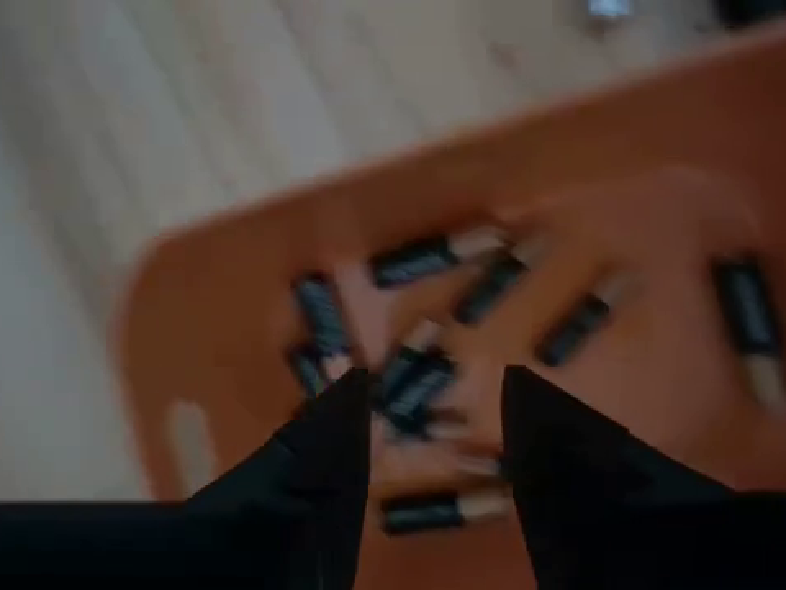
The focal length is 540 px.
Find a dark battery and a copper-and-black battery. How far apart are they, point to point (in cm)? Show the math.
Dark battery: at (451, 508), depth ~ 19.8 cm
Copper-and-black battery: at (424, 256), depth ~ 18.3 cm
Gap in the image plane ~ 9.3 cm
Depth gap = 19.8 - 18.3 = 1.5 cm
Straight-line distance = sqrt(gap in the image plane**2 + depth gap**2) = sqrt(9.3**2 + 1.5**2) = 9.4 cm
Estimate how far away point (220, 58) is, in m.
0.22
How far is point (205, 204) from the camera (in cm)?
22.5
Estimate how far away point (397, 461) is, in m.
0.21
